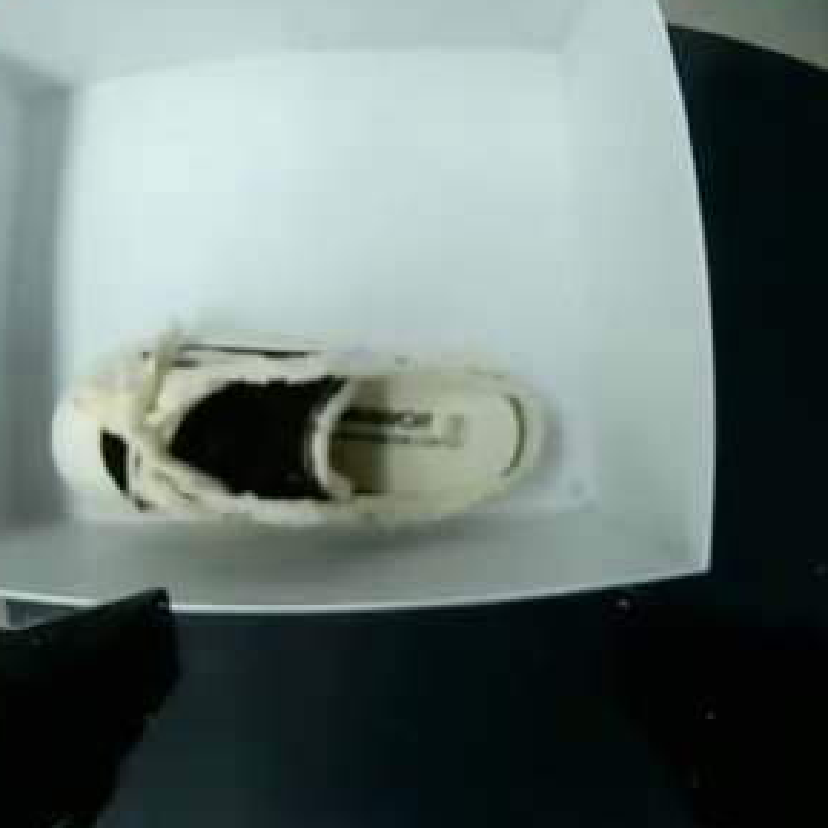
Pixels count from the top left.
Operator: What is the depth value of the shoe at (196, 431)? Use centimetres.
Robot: Roughly 28.2 centimetres
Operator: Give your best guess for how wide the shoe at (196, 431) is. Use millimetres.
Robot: Roughly 73 millimetres
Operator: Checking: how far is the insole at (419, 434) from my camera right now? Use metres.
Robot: Roughly 0.312 metres
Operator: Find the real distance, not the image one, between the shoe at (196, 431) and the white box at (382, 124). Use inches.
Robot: Roughly 8.2 inches
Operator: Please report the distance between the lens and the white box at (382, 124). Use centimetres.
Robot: Roughly 33.9 centimetres
